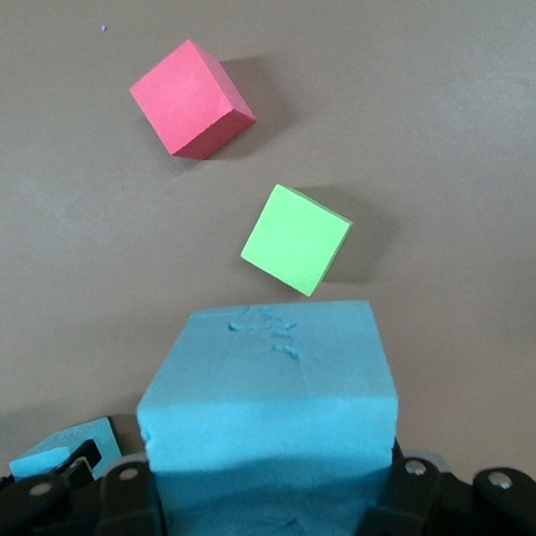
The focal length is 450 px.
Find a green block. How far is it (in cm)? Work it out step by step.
Pixel: (294, 242)
Endpoints: (274, 275), (315, 202)
Size in pixels = √((315 − 274)² + (275 − 202)²) = 84 px
True size ≈ 6.2 cm
Distance from the camera = focal length × true size / size in pixels = 450 × 6.2 / 84 = 33.2 cm
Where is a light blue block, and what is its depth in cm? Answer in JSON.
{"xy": [49, 453], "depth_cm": 38.3}
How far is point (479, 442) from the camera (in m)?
0.38
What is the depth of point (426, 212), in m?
0.36
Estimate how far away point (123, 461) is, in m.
0.12
